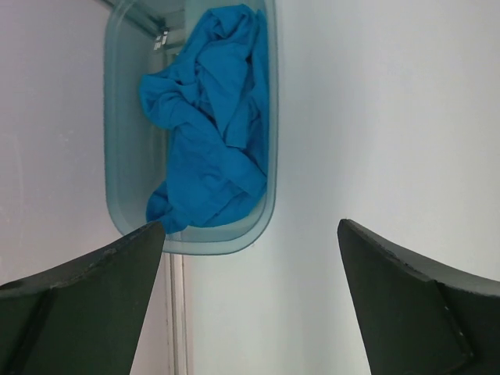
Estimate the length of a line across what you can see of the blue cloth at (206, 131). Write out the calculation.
Real span ≈ 29.0 cm
Endpoints: (201, 19), (211, 226)
Apparent span = √((211 − 201)² + (226 − 19)²) = 207 px
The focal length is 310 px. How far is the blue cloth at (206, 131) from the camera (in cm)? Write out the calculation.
Depth = focal length × real span ÷ apparent span = 310 × 29.0 ÷ 207 = 43.4 cm
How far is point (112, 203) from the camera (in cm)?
42.9
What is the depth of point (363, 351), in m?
0.393
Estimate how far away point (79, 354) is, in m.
0.078
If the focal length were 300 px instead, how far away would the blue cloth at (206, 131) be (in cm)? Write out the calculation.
Depth = focal length × real span ÷ apparent span = 300 × 29.0 ÷ 207 = 42.0 cm
